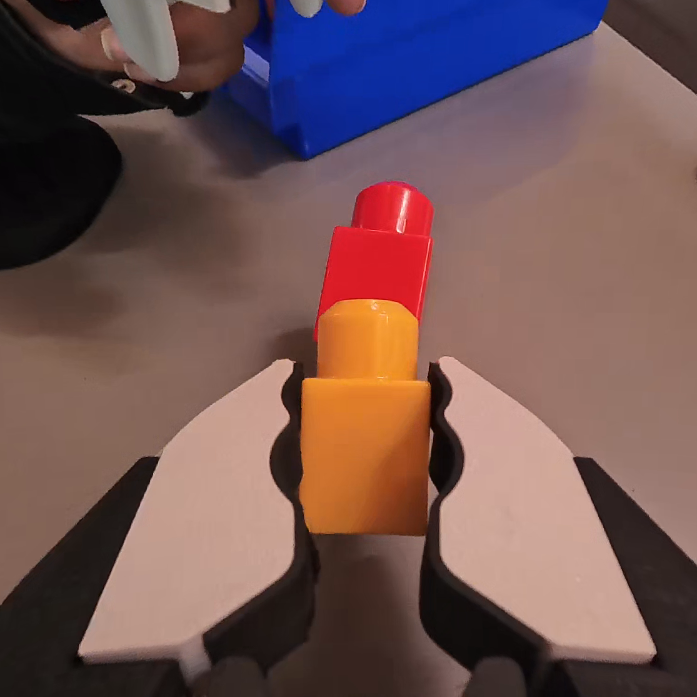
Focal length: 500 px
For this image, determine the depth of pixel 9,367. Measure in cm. Approximately 23.7 cm
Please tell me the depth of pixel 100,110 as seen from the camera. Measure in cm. Approximately 27.2 cm
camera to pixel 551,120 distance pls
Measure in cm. Approximately 33.7 cm
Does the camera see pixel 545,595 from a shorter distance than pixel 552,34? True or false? True
